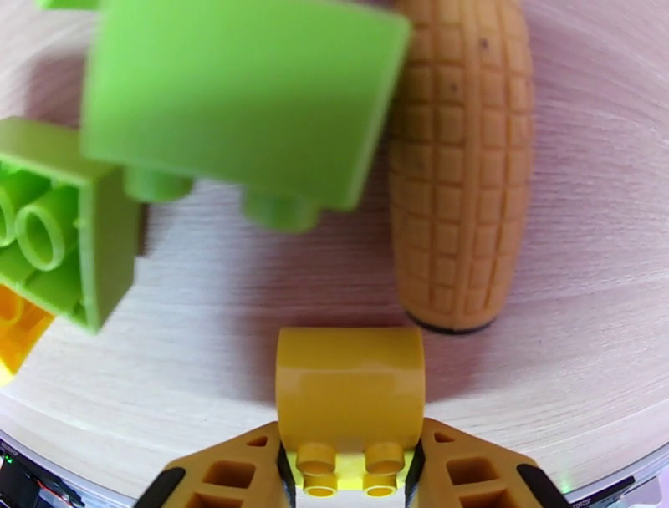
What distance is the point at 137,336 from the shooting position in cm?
8.4

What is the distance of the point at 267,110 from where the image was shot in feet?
0.092

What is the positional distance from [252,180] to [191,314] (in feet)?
0.195

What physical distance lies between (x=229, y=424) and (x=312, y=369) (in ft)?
0.184

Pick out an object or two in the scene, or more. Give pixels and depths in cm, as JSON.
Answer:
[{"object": "tabletop", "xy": [543, 375], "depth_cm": 9.4}, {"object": "orange screwdriver handle", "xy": [456, 168], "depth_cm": 4.2}]

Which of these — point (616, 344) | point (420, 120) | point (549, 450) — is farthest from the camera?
point (549, 450)

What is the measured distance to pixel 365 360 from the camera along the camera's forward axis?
7.1cm

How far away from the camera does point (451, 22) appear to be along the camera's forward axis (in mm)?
33

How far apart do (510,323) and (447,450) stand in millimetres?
36

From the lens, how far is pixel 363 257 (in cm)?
7.2

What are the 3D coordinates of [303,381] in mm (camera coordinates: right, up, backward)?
(-9, -24, -70)

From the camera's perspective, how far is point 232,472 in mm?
69

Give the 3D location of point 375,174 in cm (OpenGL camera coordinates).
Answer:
(0.5, 1.6, -6.3)

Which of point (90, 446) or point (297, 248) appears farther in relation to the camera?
point (90, 446)

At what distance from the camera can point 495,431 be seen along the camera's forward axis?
110 millimetres

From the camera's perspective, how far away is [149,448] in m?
0.119

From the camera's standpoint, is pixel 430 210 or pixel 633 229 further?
pixel 633 229

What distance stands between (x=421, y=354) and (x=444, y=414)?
43mm
